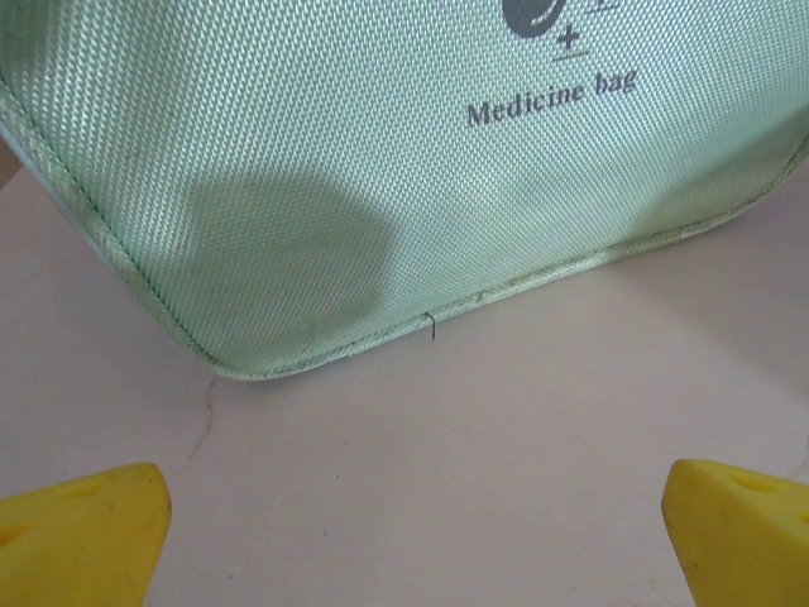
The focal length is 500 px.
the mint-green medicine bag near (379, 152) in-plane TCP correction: Left: 0.3 inches, then up: 2.0 inches.
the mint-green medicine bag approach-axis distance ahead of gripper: 2.3 inches.
